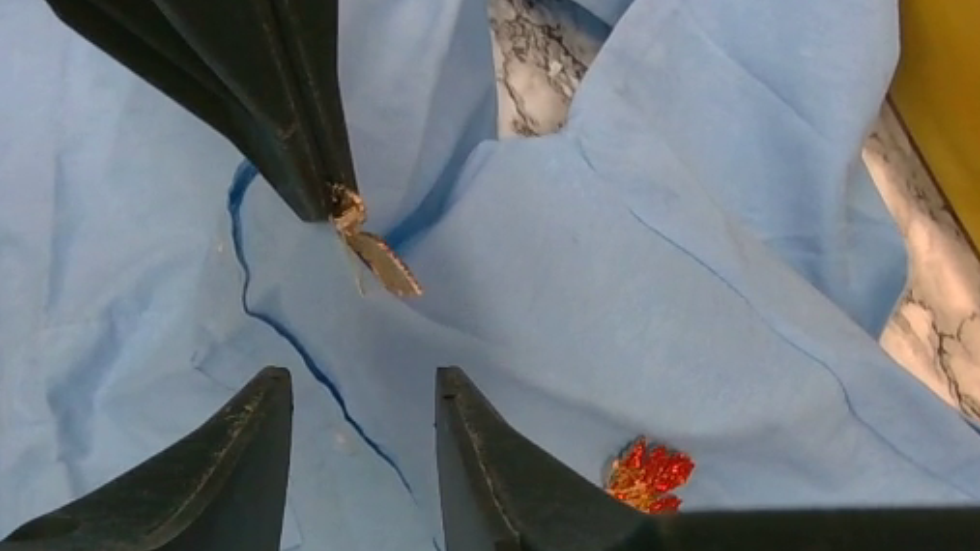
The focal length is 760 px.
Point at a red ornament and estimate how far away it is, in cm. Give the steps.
Location: (646, 470)
Endpoints: (612, 462), (676, 487)
Size in the image = √((676 - 612)² + (487 - 462)²) = 69 px
Physical size ≈ 2.5 cm
Distance from the camera = focal length · physical size / size in the image = 760 · 2.5 / 69 = 27.5 cm
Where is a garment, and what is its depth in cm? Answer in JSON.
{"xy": [31, 271], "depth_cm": 35.2}
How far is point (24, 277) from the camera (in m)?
0.351
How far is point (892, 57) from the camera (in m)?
0.281
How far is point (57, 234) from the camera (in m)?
0.357
